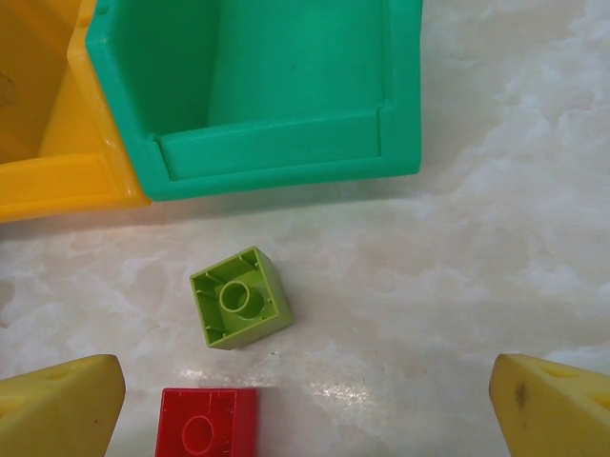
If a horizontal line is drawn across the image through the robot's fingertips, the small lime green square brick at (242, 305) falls above it.
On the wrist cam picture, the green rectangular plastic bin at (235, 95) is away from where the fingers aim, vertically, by 5.0 centimetres up.
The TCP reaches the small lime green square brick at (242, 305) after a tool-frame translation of 2.8 centimetres left, 2.7 centimetres down and 6.4 centimetres forward.
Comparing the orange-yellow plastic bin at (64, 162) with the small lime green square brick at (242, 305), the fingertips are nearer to the small lime green square brick.
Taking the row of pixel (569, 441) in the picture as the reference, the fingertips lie above it.
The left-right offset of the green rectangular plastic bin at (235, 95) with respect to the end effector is 4.0 centimetres left.
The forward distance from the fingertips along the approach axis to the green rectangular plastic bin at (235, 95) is 16.1 centimetres.
